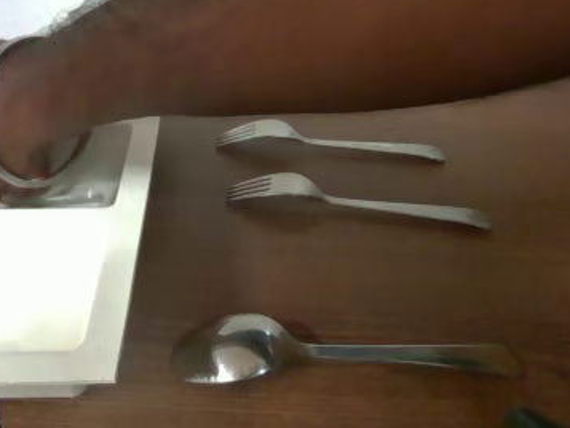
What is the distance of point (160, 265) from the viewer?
329mm

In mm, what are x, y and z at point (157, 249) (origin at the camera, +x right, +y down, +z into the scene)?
(-86, 24, 341)

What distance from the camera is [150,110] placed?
256mm

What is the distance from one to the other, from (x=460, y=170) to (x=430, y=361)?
20.3 cm

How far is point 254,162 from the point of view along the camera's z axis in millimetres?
429

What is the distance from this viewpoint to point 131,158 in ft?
1.092

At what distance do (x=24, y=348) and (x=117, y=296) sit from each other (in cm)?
7.9

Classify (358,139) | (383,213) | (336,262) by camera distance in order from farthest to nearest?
(358,139), (383,213), (336,262)

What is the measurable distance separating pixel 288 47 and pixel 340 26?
2.3cm

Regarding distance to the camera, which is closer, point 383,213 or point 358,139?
point 383,213

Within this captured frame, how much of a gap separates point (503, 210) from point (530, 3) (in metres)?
0.217

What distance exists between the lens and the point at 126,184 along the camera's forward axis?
311mm

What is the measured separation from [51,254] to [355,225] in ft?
0.664

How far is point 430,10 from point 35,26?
19.78 inches

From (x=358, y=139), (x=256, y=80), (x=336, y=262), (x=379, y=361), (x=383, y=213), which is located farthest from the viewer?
(x=358, y=139)

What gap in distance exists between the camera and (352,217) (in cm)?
38.0

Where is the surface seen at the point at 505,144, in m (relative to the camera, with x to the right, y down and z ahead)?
(0.193, -0.061, 0.475)

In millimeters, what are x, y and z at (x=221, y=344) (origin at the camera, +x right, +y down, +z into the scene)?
(-35, 71, 278)

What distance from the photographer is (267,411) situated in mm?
254

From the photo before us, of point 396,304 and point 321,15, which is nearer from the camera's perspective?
point 321,15

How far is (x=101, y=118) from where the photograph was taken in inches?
10.25

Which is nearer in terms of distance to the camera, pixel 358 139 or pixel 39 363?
pixel 39 363

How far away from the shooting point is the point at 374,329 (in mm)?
300
